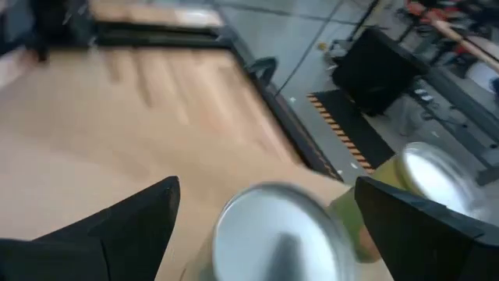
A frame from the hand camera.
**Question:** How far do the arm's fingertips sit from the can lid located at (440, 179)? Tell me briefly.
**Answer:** My estimate: 15.8 centimetres.

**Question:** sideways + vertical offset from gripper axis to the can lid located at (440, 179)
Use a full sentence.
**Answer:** Move the gripper 13.6 centimetres to the right and 3.7 centimetres down.

